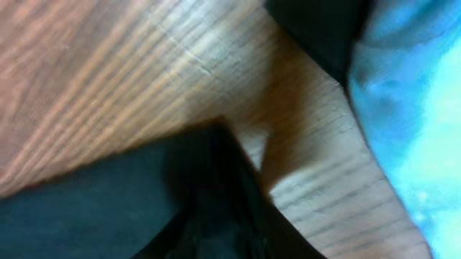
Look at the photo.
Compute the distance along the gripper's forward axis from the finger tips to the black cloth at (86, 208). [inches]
0.8
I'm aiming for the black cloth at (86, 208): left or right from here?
left
